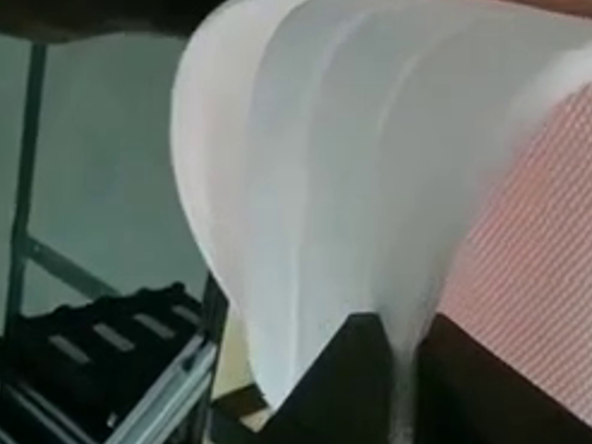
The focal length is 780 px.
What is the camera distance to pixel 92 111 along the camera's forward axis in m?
1.560

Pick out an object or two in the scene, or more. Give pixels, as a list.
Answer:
- ribbed strap (341, 118)

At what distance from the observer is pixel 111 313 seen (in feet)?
1.975

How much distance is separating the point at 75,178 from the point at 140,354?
3.668 feet

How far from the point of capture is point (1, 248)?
1.811 m

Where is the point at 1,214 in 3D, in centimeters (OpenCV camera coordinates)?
(-67.2, -1.7, 180.2)

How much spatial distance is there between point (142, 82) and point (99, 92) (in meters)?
0.131

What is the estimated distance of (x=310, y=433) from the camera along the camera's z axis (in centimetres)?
7.1

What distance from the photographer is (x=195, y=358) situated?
0.465 metres

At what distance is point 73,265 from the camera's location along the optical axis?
163.6cm

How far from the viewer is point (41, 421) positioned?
0.535 m

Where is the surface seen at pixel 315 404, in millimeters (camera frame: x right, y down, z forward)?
(2, 18, 77)

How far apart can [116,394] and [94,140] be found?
1111 mm

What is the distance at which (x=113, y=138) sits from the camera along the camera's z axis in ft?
5.013
